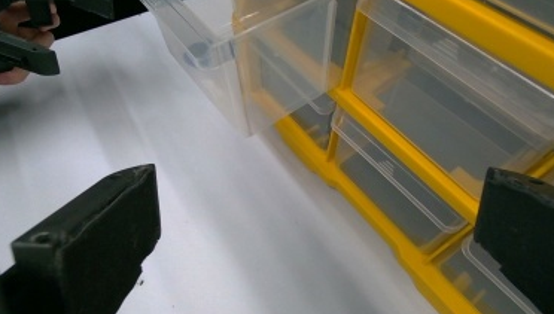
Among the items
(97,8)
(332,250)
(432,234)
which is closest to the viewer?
(432,234)

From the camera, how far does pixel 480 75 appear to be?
137mm

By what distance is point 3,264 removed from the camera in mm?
290

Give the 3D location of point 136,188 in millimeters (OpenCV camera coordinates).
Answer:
(-34, 7, 78)

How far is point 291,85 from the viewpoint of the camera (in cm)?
20.0

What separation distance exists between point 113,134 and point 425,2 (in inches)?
13.40

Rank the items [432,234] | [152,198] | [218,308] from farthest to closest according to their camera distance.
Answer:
[218,308]
[432,234]
[152,198]

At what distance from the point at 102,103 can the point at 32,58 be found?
0.474 feet

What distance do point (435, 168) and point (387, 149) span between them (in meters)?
0.03

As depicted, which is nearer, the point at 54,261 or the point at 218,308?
the point at 54,261

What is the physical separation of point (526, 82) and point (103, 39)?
50.4 cm

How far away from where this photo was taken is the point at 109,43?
457 millimetres

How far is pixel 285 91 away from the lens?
20.1 cm

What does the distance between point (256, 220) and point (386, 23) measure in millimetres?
210

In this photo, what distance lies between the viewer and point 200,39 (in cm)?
14.7

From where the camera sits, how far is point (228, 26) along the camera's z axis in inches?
10.83

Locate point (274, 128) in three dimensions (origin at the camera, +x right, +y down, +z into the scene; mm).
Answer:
(-2, -32, 370)

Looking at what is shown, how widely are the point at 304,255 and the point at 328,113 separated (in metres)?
0.13

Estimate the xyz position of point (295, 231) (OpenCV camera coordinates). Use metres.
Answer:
(0.018, 0.069, 0.304)

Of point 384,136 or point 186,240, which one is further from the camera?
point 186,240

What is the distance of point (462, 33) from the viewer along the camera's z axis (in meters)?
0.14

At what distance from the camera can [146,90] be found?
40.7 cm
